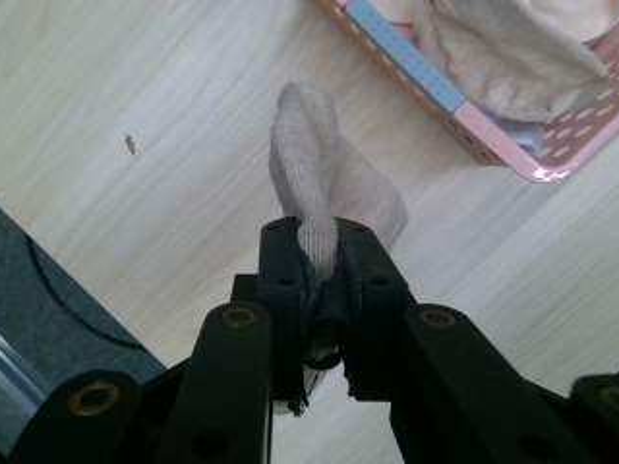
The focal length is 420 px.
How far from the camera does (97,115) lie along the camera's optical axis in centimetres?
30.7

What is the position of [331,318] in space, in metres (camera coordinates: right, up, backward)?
(0.004, -0.017, -0.085)

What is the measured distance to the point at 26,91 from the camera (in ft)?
1.000

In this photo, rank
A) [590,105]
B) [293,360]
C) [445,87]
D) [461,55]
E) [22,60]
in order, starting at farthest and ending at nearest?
[22,60] → [461,55] → [590,105] → [445,87] → [293,360]

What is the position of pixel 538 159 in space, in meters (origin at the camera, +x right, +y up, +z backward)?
(0.132, 0.042, -0.253)

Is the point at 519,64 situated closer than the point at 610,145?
Yes

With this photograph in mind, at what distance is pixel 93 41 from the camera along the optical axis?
0.986 ft

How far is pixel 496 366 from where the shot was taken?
0.064 metres

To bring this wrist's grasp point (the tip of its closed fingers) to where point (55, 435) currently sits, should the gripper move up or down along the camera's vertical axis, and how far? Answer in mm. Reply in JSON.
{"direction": "down", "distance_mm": 17}

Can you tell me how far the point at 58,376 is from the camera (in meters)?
1.014

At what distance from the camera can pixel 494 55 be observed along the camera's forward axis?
0.272 meters

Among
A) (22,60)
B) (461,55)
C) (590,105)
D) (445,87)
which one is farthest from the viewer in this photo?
(22,60)

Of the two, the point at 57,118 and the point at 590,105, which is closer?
the point at 590,105

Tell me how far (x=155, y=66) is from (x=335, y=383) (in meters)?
0.278

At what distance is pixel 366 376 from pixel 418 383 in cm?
1.8

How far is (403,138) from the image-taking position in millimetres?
309

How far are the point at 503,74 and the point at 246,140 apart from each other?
176 millimetres

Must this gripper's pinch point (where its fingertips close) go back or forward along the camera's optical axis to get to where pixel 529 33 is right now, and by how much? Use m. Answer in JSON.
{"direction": "forward", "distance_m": 0.130}

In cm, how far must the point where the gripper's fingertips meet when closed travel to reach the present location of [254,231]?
20.8

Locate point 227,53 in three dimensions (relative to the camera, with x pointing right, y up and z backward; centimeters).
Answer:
(-6.0, 13.0, -30.2)

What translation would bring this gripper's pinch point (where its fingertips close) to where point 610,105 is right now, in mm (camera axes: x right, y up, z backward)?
(162, 76, -126)

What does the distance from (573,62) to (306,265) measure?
0.240 m

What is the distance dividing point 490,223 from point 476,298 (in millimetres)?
57

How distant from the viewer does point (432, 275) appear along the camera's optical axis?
321mm

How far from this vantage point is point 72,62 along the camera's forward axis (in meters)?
0.302

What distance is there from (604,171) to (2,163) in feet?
1.478

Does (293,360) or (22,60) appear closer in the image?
(293,360)
